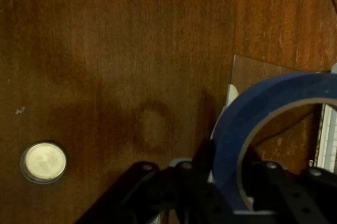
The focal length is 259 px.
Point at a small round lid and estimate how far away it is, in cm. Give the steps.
Position in the image: (44, 162)
Endpoints: (33, 145), (53, 181)
Apparent size = √((53 − 33)² + (181 − 145)²) = 41 px
True size ≈ 4.4 cm
Depth = focal length × true size ÷ apparent size = 259 × 4.4 ÷ 41 = 27.8 cm
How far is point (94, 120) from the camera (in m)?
0.29
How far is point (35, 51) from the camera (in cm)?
27.0
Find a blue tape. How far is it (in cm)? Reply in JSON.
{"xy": [302, 87], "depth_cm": 12.8}
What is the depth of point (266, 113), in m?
0.13
